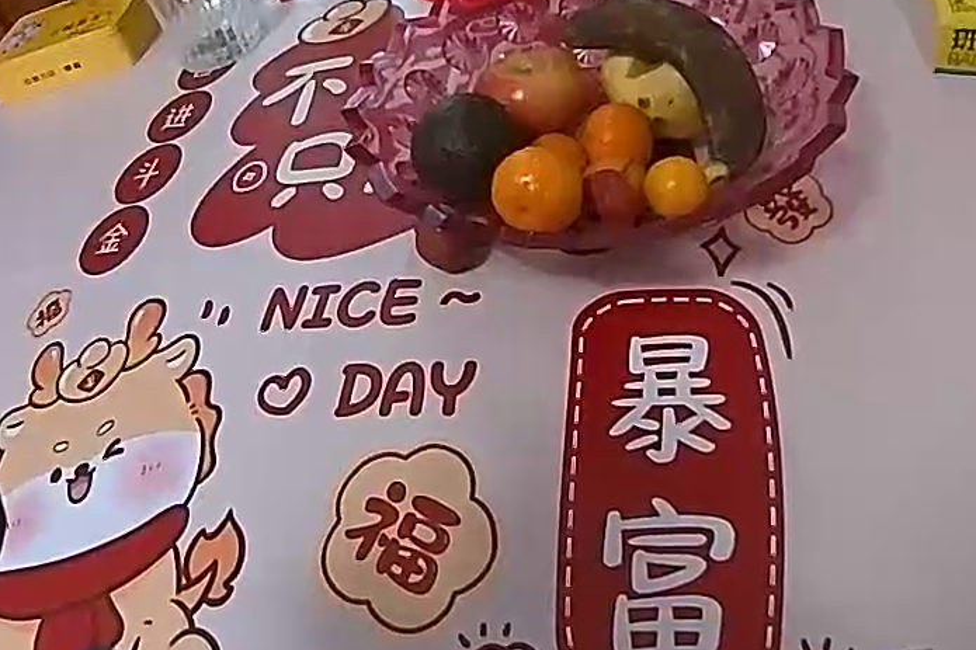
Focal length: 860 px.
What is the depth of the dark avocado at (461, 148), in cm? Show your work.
Real size ≈ 5.4 cm
Opposite edges: (434, 190), (493, 100)
Size in the image = sqrt((493 - 434)^2 + (190 - 100)^2) = 108 px
Distance from the camera = focal length * real size / size in the image = 860 * 5.4 / 108 = 43.0 cm
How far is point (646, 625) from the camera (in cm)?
33.5
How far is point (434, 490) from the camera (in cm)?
38.7
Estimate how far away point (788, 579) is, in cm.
33.3
